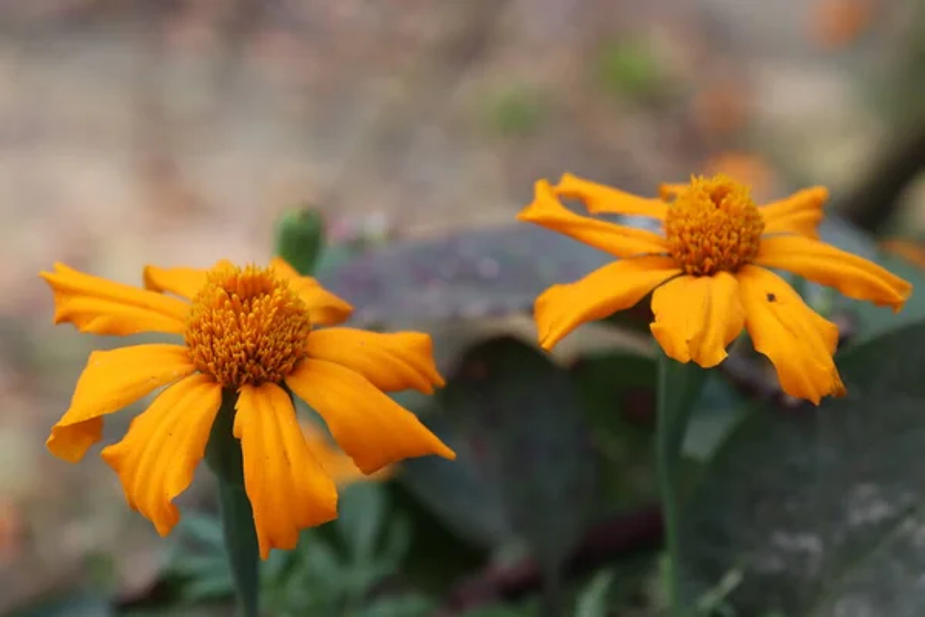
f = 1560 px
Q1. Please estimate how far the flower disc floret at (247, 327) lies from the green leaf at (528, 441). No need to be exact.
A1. approx. 7 cm

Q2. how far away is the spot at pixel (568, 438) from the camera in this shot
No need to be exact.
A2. approx. 20 cm

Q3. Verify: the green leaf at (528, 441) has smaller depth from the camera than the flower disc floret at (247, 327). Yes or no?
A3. no

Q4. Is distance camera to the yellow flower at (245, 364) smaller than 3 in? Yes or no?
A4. no

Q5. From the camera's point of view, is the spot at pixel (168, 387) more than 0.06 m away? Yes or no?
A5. yes

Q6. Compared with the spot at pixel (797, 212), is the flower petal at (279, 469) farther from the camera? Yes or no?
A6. no

